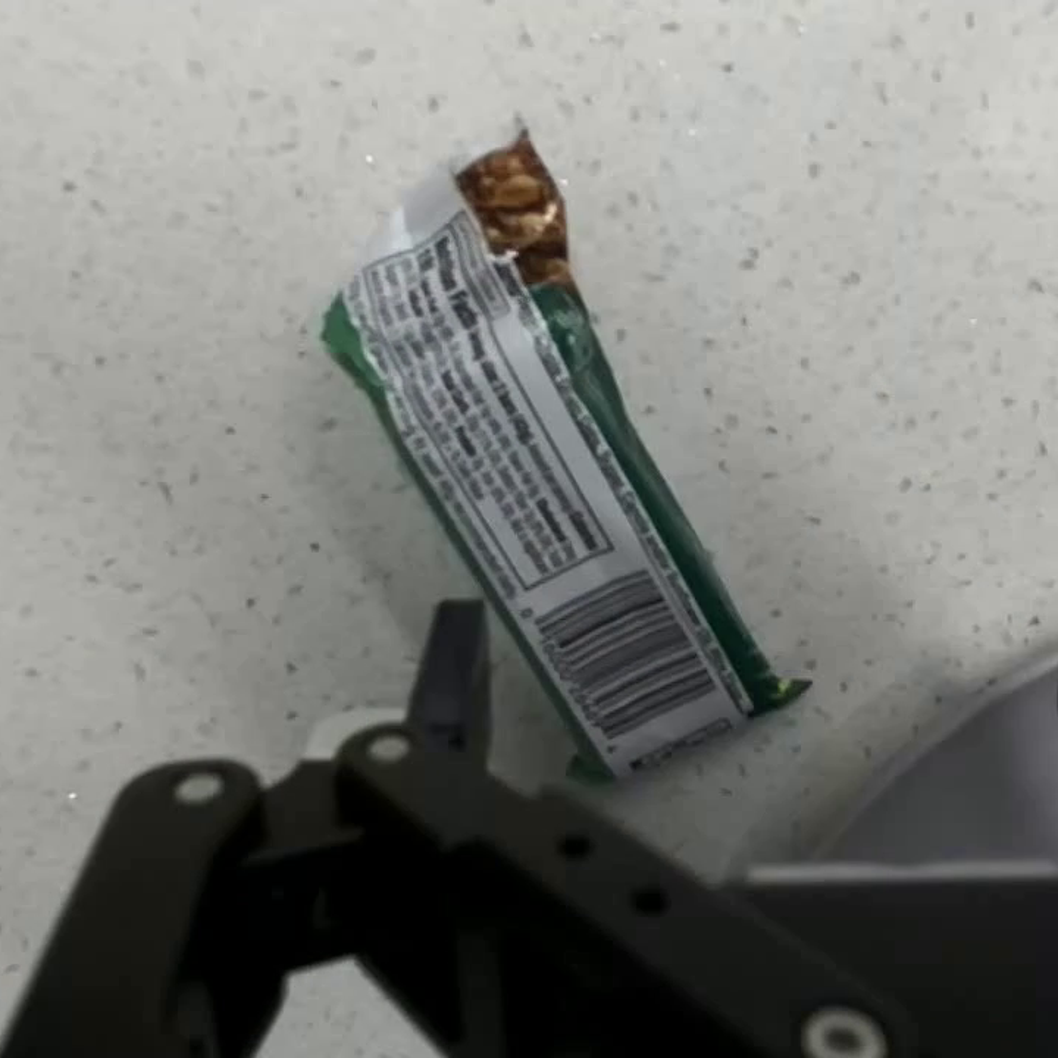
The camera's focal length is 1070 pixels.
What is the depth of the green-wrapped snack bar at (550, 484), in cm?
21.1
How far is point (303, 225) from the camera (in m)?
0.20
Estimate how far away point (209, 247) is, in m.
0.20
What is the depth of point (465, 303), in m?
0.19
